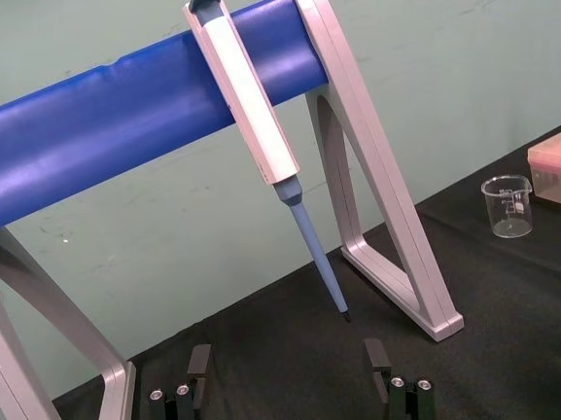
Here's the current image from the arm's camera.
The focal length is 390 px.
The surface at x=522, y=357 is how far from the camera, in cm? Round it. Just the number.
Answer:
24
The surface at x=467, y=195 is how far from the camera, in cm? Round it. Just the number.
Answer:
41
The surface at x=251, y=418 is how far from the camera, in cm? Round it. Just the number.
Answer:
28
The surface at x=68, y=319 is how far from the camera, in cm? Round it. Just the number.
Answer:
33
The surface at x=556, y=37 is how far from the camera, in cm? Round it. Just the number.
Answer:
80
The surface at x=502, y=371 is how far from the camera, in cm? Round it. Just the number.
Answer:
23
